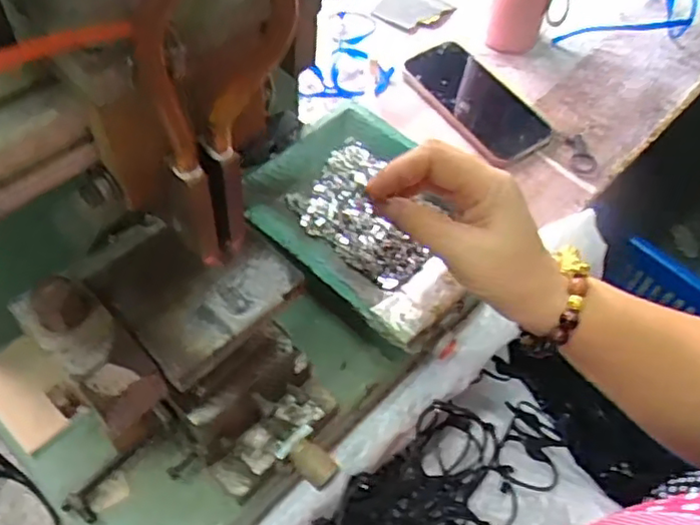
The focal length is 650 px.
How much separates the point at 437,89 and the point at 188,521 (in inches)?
18.29

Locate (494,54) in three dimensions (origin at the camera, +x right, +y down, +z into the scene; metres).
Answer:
(0.155, -0.223, 0.692)

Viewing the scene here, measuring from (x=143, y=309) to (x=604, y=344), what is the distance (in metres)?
0.272

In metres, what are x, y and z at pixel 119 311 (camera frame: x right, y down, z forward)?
(-0.105, 0.022, 0.294)

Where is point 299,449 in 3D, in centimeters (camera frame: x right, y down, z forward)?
(-2.9, 10.6, 36.8)

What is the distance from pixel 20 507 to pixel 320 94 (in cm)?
42.9

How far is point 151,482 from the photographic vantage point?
15.34 inches

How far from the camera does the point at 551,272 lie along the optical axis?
14.93 inches

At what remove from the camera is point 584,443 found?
3.023ft

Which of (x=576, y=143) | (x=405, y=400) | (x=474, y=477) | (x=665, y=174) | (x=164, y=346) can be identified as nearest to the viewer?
(x=164, y=346)

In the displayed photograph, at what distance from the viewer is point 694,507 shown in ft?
0.960

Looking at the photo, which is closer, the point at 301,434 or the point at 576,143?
the point at 301,434

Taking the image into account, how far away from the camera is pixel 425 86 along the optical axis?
2.145ft

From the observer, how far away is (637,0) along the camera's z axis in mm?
878

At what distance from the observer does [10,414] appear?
15.93 inches

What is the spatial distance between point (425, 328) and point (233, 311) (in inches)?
6.67

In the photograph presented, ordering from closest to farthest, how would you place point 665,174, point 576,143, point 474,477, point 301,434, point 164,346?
1. point 164,346
2. point 301,434
3. point 474,477
4. point 576,143
5. point 665,174

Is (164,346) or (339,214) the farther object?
(339,214)

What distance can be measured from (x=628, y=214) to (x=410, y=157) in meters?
1.207

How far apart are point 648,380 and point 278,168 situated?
0.975 feet

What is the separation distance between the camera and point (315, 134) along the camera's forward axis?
528 millimetres

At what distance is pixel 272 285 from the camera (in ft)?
0.999

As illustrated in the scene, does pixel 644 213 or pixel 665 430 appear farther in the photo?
pixel 644 213
